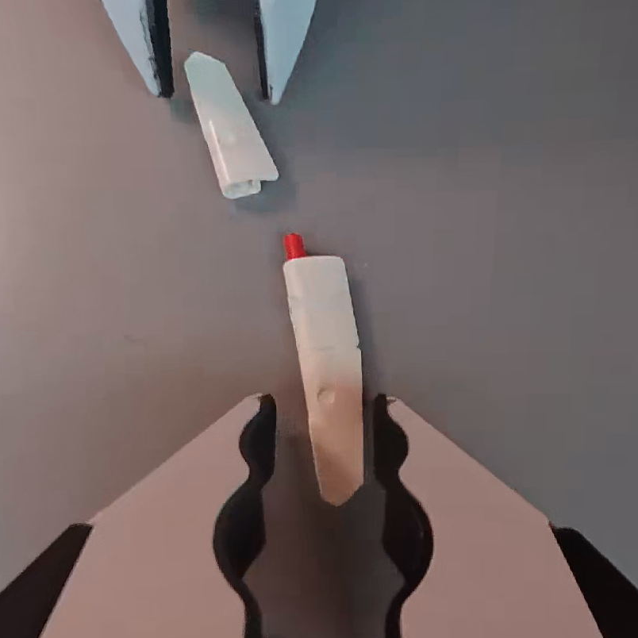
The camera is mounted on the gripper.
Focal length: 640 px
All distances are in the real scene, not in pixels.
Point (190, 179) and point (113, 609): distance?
~129 millimetres.
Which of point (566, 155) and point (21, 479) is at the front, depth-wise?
Point (21, 479).
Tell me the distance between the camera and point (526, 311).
~170 millimetres.
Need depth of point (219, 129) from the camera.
~181 millimetres.
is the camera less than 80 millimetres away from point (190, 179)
No.
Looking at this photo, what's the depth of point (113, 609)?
~74 millimetres.
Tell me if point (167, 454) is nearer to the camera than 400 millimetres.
Yes.
